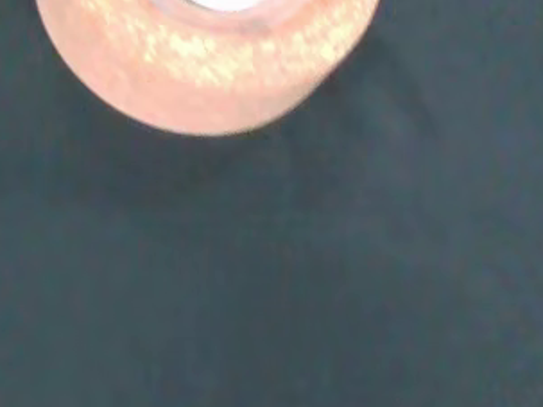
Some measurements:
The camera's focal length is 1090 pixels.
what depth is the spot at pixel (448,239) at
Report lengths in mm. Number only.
278
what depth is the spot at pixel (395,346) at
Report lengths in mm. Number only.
266
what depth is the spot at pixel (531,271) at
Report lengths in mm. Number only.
283
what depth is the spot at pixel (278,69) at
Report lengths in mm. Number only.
248
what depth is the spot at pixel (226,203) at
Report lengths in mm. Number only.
262
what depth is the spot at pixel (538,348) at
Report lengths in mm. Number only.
278
